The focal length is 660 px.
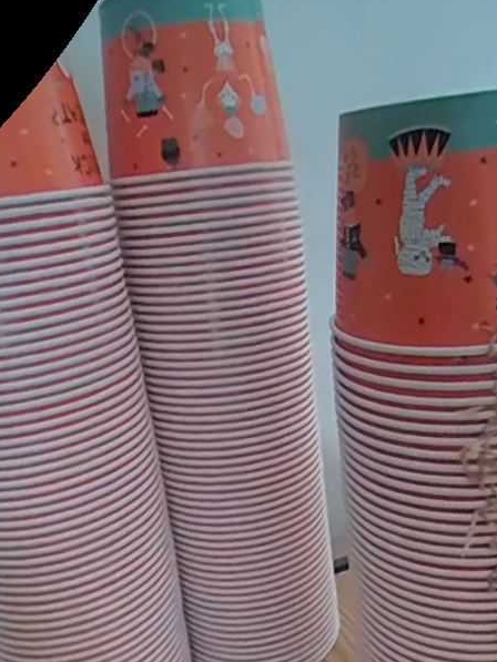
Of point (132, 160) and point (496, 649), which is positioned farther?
point (132, 160)

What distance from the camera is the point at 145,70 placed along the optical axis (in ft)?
1.649

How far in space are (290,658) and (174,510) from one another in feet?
0.601

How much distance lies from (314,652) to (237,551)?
13.1 centimetres

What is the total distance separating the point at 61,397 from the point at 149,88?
24.2 centimetres

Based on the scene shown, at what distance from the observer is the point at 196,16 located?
0.495m

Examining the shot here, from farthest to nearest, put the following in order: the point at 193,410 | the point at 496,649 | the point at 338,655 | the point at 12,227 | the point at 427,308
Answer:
1. the point at 338,655
2. the point at 193,410
3. the point at 12,227
4. the point at 496,649
5. the point at 427,308

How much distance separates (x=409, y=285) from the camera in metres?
0.363

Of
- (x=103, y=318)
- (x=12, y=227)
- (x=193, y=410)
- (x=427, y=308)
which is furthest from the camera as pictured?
(x=193, y=410)

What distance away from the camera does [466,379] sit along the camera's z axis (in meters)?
0.359

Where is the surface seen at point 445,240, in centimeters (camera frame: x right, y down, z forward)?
(10.5, -4.8, 34.8)

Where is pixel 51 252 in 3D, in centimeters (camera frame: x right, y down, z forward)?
(-13.9, -5.5, 47.1)

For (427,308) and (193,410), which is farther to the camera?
(193,410)

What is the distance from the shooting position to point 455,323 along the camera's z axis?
0.356 meters

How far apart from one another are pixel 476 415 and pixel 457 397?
0.047 ft

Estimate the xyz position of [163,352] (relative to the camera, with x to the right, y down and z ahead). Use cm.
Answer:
(-7.0, 1.8, 54.6)

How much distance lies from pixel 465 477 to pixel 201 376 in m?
0.251

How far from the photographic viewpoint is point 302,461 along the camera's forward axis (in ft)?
1.926

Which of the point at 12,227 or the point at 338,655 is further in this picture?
the point at 338,655

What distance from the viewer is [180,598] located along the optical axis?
575mm

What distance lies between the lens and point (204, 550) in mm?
573

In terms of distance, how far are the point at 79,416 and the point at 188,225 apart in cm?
17.1

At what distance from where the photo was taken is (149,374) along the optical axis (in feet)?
1.791
